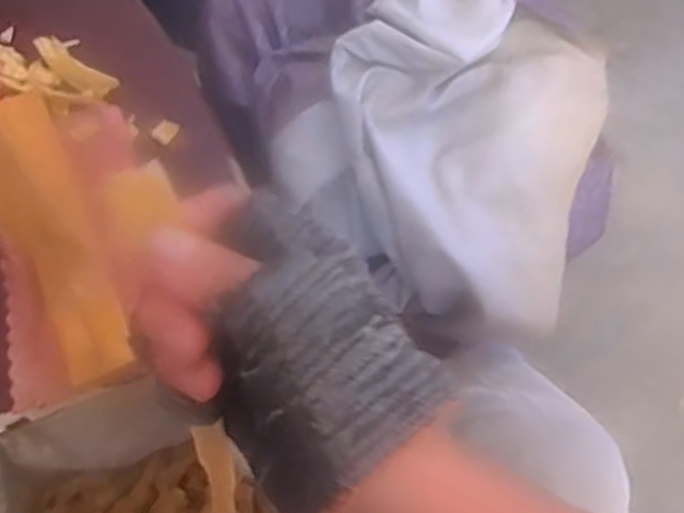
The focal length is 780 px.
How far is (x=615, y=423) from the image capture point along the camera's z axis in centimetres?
98.5

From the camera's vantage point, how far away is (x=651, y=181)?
114.2 centimetres

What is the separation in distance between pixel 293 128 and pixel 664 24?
798mm

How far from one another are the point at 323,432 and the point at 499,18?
24.35 inches

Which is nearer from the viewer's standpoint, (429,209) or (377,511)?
(377,511)

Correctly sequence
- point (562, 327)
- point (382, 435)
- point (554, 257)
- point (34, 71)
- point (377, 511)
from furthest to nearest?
point (562, 327) > point (554, 257) > point (34, 71) > point (377, 511) > point (382, 435)

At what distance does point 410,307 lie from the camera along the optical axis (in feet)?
2.625

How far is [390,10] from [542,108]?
0.578ft

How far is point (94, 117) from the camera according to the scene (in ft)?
2.095

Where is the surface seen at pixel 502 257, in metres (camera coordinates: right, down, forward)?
(0.145, 0.001, 0.720)

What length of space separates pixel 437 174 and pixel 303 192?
0.127m

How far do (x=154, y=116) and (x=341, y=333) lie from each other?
445 millimetres

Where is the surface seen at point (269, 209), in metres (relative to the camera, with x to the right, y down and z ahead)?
(-0.024, -0.016, 0.258)

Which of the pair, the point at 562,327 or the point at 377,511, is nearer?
the point at 377,511

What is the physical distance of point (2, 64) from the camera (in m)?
0.653

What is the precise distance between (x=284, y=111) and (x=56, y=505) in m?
0.419

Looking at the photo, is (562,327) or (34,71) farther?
(562,327)

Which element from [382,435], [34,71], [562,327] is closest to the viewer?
[382,435]

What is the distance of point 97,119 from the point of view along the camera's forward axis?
638 millimetres

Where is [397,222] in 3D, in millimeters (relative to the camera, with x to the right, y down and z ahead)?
(49, -30, 701)

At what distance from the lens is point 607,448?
22.18 inches

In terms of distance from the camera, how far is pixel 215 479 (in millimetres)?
349

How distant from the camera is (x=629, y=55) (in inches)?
48.50
